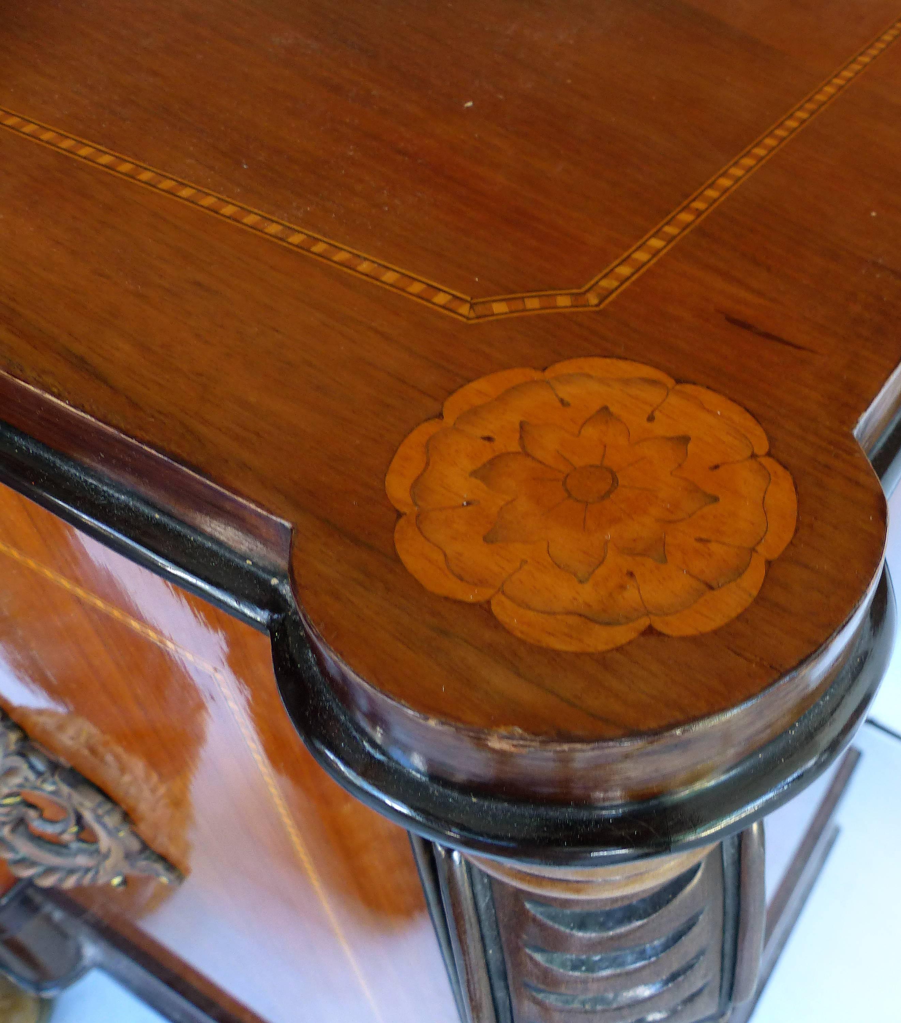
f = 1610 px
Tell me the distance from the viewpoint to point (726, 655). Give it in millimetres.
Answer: 332 mm
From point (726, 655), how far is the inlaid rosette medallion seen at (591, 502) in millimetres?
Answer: 47 mm
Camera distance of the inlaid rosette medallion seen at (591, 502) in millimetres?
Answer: 355 mm
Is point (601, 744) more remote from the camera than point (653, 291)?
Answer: No
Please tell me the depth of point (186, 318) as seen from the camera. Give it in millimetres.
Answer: 401 mm
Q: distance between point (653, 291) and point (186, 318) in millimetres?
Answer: 118 mm
